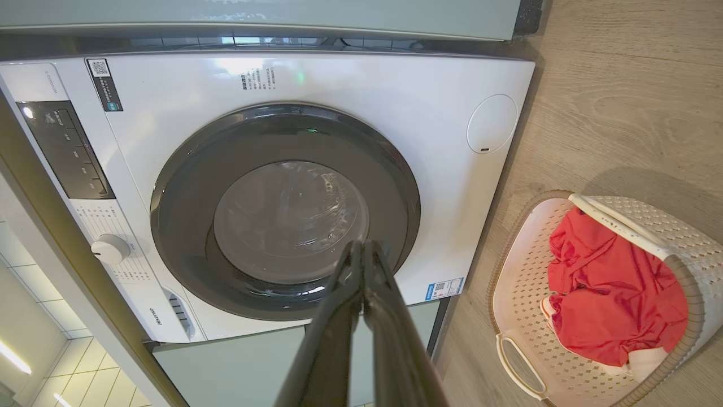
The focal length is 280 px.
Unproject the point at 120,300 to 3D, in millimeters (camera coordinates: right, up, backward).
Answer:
(-493, -205, -563)

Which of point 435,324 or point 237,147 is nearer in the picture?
point 237,147

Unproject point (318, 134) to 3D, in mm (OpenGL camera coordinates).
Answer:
(-61, 103, -431)

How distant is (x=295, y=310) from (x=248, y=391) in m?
0.421

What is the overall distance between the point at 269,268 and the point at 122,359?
0.387 metres

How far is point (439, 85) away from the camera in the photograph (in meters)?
0.471

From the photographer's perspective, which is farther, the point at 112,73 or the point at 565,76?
the point at 565,76

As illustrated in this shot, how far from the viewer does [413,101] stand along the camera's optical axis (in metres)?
0.474

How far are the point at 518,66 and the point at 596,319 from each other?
428 mm

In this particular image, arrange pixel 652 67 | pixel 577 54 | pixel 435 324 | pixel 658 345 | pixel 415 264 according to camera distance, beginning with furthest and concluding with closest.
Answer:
pixel 435 324, pixel 415 264, pixel 577 54, pixel 652 67, pixel 658 345

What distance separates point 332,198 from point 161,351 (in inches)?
22.23

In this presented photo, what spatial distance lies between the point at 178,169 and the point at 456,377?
3.345ft

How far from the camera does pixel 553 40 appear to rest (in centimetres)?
49.4

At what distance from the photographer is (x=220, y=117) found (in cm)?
40.6

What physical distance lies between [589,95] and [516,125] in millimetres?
126

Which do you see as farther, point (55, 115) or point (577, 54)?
point (577, 54)

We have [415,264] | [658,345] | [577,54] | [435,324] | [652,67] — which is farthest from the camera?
[435,324]

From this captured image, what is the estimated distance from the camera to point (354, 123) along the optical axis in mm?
433

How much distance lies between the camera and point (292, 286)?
629 mm

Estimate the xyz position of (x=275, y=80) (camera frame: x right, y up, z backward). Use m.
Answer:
(-0.124, 0.181, -0.415)

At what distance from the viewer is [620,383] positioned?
14.66 inches

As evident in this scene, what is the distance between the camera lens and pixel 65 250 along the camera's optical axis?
17.99 inches

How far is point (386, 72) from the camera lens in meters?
0.443
